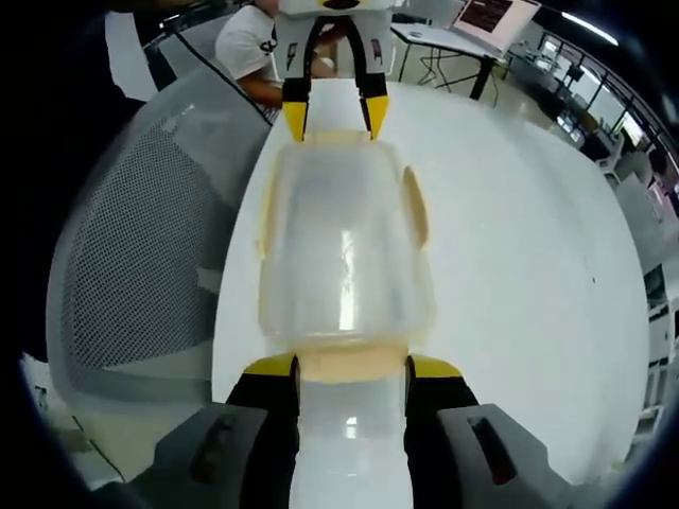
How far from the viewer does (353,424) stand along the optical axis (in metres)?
0.165

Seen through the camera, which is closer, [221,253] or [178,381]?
[178,381]

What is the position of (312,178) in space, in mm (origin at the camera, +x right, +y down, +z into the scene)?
(-37, -80, 216)

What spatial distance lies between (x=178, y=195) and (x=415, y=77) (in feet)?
3.146

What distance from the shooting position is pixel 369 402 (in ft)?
0.572

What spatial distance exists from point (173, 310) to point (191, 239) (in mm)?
85

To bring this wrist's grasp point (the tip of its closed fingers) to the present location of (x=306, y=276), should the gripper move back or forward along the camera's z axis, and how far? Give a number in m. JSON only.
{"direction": "forward", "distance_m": 0.055}

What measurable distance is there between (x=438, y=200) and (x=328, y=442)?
0.299 meters

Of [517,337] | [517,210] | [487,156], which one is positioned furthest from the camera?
[487,156]

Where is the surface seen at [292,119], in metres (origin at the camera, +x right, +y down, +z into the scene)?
(-0.049, -0.120, 0.164)

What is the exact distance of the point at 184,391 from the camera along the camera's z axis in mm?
150

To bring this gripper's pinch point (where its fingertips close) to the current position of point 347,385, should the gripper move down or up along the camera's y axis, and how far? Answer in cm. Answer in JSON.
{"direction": "down", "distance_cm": 6.0}

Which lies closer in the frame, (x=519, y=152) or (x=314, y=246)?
(x=314, y=246)

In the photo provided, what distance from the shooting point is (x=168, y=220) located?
0.183m

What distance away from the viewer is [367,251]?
19.1 cm

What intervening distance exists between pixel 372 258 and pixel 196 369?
0.738 ft

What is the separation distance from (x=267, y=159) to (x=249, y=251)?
14.8 cm

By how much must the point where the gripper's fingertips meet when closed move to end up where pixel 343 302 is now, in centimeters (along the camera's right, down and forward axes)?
(-1.5, -2.0, 4.6)

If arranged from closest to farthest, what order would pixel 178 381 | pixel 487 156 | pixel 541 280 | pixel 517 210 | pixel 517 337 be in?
pixel 178 381 → pixel 517 337 → pixel 541 280 → pixel 517 210 → pixel 487 156

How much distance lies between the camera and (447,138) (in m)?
0.324

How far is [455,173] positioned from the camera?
0.944 ft

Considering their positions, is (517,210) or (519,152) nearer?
(517,210)

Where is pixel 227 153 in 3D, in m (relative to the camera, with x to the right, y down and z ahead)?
(-0.170, -0.147, 0.259)

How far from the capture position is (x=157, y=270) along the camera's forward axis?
0.554 ft

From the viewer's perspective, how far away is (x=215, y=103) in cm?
21.7

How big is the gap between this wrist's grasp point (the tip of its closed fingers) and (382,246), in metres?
0.095

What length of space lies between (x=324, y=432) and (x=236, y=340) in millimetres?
124
